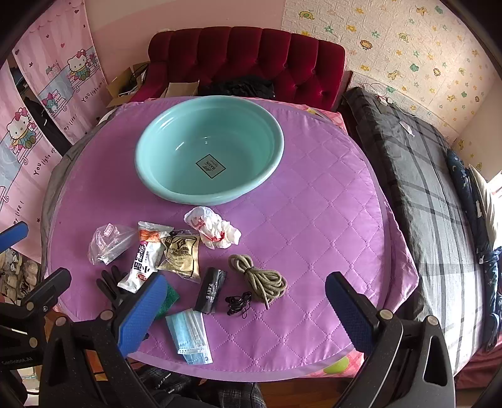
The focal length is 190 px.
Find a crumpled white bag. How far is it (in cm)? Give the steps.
Location: (213, 230)
Opposite edges: (190, 210), (230, 245)
Apparent size = sqrt((230 - 190)^2 + (245 - 210)^2) = 53 px
True size ≈ 8.7 cm
Distance from the camera = focal length * true size / apparent size = 190 * 8.7 / 53 = 31.2 cm
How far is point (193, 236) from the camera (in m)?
0.33
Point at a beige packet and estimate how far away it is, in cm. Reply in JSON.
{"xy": [181, 254], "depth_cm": 29.9}
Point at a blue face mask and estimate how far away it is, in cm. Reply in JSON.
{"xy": [189, 335], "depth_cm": 23.5}
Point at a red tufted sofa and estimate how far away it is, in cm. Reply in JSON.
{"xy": [251, 53], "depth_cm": 81.9}
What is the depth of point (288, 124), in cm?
46.4
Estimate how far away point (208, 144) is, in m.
0.42
